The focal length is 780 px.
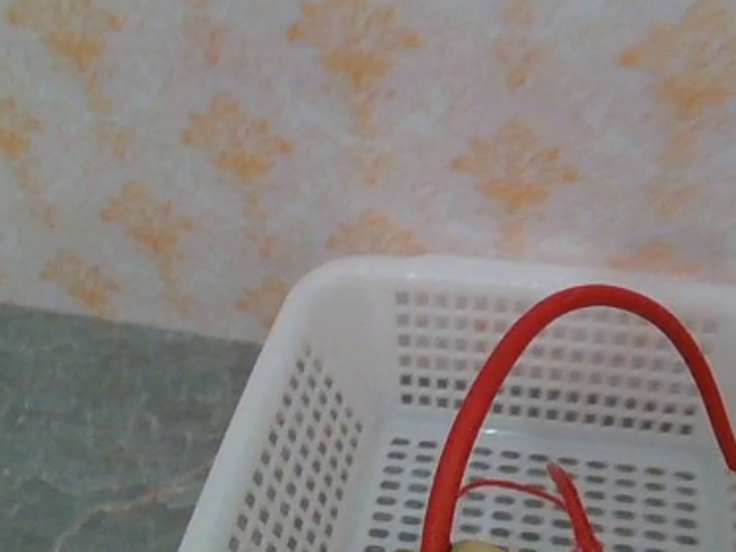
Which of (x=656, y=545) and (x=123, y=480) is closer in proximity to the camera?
(x=656, y=545)

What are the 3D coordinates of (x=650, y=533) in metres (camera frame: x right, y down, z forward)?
(0.146, 0.133, 0.386)

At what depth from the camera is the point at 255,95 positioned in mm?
375

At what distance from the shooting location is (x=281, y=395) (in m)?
0.363

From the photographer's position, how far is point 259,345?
0.515m

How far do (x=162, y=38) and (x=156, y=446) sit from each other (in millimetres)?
235

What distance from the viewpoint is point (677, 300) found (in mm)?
366

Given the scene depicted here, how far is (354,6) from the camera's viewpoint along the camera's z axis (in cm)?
32.7

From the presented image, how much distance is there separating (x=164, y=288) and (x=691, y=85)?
339mm

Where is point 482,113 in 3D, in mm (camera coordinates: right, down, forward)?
(51, -72, 344)

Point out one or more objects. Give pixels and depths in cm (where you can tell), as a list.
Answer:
- basket (308, 480): 38.3 cm
- red cable (596, 296)

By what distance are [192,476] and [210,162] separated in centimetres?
17.9

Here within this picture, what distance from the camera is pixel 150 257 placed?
1.598 ft

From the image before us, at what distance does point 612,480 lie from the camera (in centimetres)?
40.7

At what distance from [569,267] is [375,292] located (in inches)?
3.94

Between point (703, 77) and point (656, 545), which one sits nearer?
point (703, 77)

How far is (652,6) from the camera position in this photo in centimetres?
28.7

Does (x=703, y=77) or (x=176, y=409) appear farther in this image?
(x=176, y=409)
